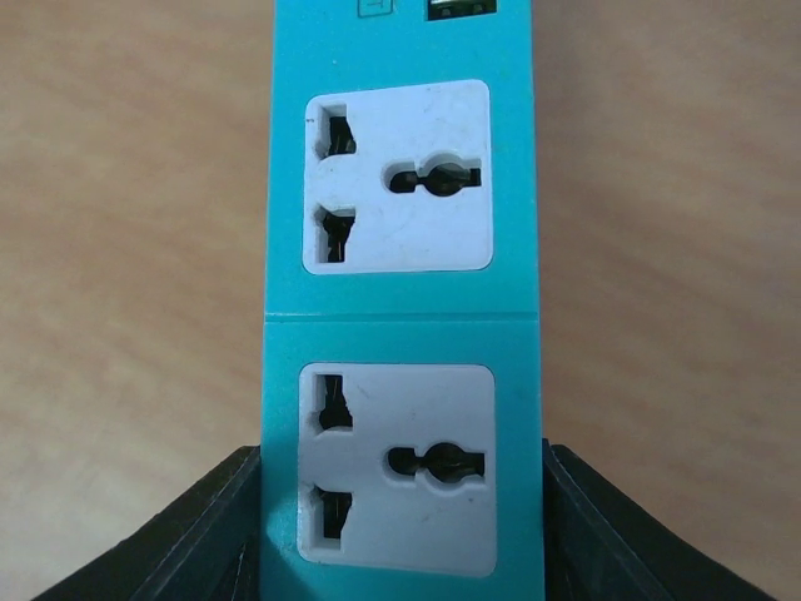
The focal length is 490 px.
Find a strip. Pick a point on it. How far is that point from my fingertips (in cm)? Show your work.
Where the fingertips would meet: at (400, 471), depth ≈ 9.5 cm
Strip: at (401, 313), depth ≈ 8.4 cm
Forward = object depth - fingertip depth = 8.4 - 9.5 = -1.1 cm
Right of the fingertips ≈ 0.0 cm
Down from the fingertips ≈ -3.1 cm
Straight-line distance = √(forward² + right² + down²) = √((-1.1)² + 0.0² + (-3.1)²) = 3.3 cm
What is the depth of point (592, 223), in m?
0.117
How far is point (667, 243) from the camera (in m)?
0.115
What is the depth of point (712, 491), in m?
0.109
